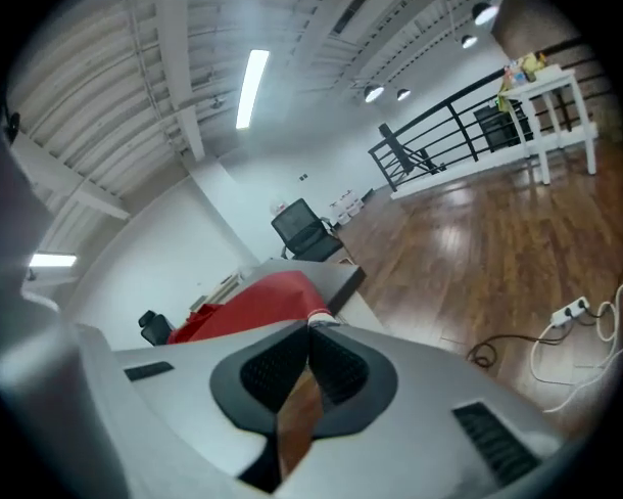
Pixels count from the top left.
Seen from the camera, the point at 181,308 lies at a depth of 7 ft.
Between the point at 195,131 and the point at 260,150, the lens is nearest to the point at 195,131.
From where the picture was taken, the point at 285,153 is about 10 ft away.
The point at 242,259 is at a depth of 8 ft.
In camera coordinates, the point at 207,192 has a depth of 7 ft.
